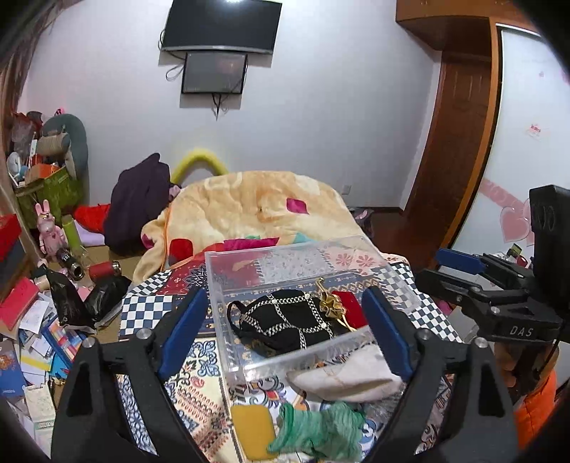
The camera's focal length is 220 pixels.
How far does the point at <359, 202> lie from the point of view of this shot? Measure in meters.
Approximately 2.12 m.
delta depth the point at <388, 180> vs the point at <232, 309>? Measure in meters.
About 1.79 m.
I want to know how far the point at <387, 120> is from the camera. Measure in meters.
Maybe 1.68 m.
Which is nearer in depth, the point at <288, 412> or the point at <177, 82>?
Should be the point at <288, 412>.
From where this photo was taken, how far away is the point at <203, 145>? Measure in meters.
It's about 1.36 m away.
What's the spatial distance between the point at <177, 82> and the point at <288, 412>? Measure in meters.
Close to 1.60 m.
